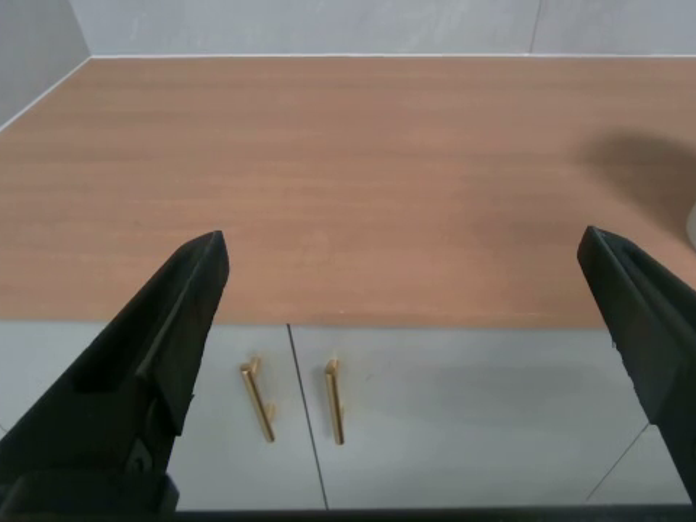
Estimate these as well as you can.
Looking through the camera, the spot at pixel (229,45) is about 85.2 cm away.
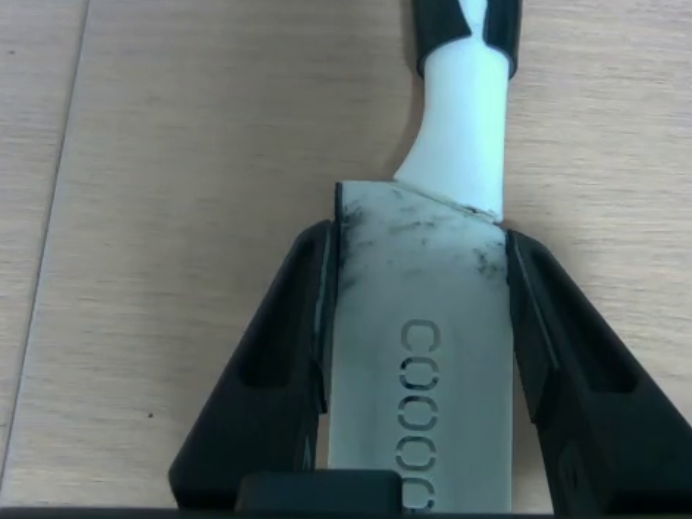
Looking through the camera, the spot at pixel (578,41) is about 14.9 cm away.
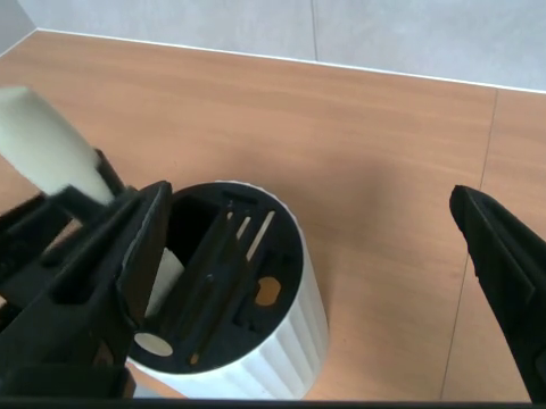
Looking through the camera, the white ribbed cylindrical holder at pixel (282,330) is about 24.8 cm away.
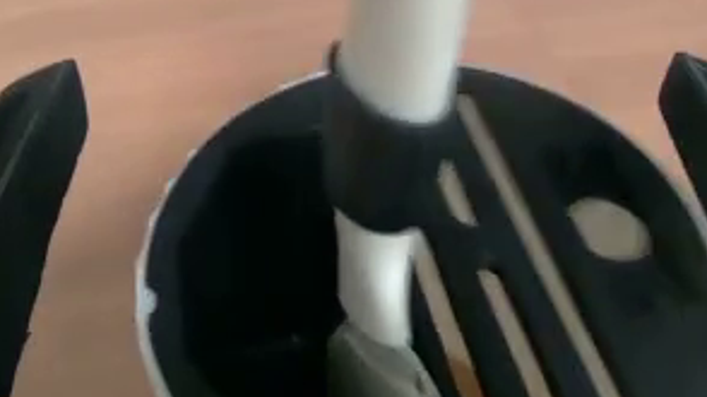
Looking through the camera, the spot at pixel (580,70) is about 56.5 cm away.
